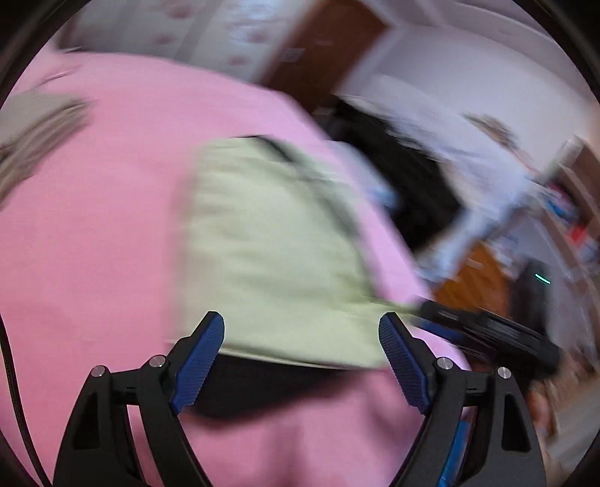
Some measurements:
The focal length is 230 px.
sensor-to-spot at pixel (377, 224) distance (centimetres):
52
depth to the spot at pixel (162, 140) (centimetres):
29
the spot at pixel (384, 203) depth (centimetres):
129
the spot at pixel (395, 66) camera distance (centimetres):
170
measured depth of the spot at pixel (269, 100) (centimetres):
87
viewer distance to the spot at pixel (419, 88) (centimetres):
121
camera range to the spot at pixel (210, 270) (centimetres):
19
